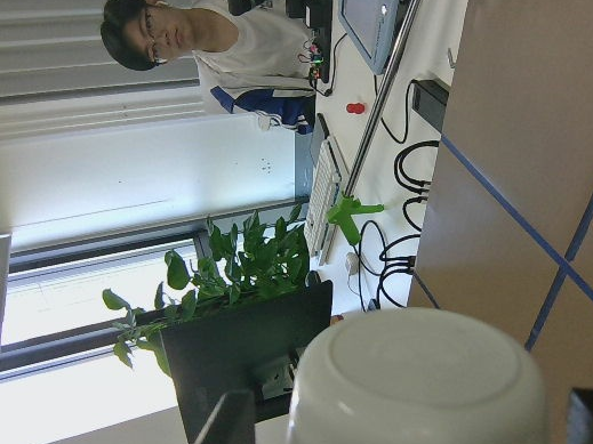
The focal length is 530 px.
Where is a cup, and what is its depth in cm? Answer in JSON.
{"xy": [410, 406], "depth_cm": 10.2}
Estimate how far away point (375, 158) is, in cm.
104.2
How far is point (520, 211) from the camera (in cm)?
54.6
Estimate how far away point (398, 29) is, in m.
0.833
